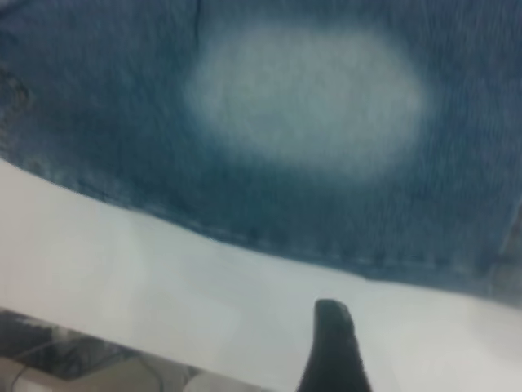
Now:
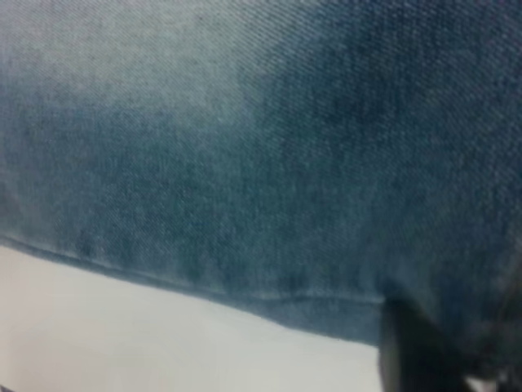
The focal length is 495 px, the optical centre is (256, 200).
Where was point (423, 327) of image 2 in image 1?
on the gripper
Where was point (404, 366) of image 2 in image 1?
on the gripper
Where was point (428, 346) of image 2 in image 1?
on the gripper
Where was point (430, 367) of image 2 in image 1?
on the gripper
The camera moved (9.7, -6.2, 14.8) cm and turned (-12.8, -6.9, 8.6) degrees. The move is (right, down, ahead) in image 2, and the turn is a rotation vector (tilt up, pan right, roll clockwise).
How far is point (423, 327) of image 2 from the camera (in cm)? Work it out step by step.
Match in image 1: it moves with the camera, so can't triangulate
Estimated depth ~ 10.7 cm
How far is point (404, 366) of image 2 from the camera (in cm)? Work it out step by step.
Match in image 1: it moves with the camera, so can't triangulate
Estimated depth ~ 9.8 cm
